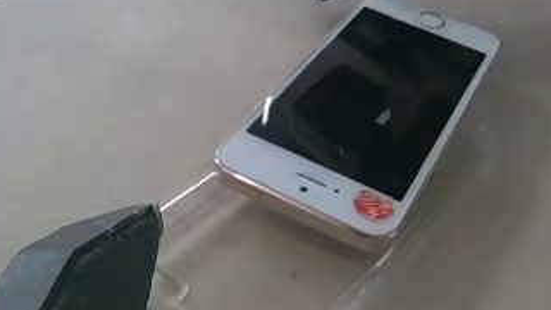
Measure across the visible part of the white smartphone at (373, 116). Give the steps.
Physical size ~ 5.6 cm
Edge pixels: (293, 73), (440, 152)
Size in the image = sqrt((440 - 293)**2 + (152 - 73)**2) = 167 px
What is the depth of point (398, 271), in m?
0.193
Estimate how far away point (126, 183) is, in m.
0.204
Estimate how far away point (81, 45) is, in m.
0.250
